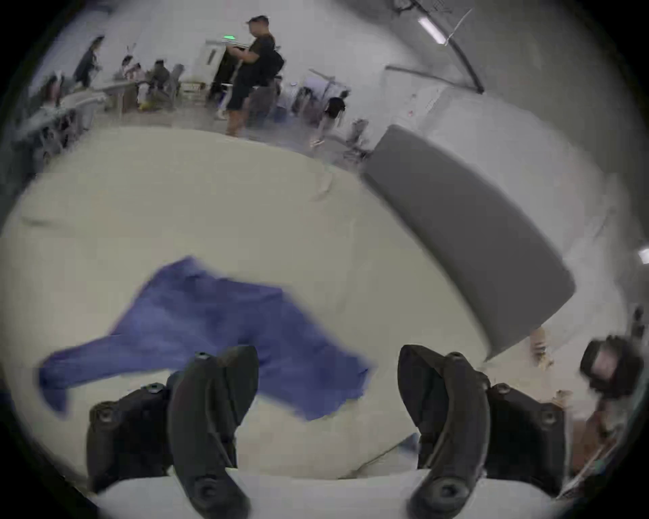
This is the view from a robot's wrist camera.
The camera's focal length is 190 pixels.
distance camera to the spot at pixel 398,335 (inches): 17.7
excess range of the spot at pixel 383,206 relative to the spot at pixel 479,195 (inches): 20.6
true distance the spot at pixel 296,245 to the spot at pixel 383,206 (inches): 34.6
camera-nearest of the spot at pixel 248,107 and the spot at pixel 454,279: spot at pixel 454,279
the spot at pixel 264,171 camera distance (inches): 31.3
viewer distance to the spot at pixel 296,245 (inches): 20.7
